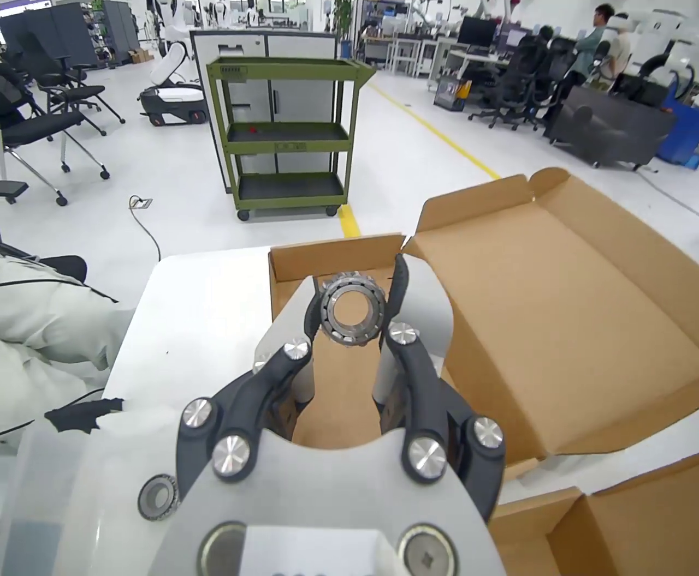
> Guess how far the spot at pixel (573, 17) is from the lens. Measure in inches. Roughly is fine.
138 inches
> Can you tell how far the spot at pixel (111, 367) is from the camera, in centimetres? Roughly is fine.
54 centimetres
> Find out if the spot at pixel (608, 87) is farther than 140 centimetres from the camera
yes
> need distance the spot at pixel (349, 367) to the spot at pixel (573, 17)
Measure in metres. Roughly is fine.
6.45 metres
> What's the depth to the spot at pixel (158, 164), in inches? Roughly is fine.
80 inches
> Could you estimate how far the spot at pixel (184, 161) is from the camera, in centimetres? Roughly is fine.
206 centimetres
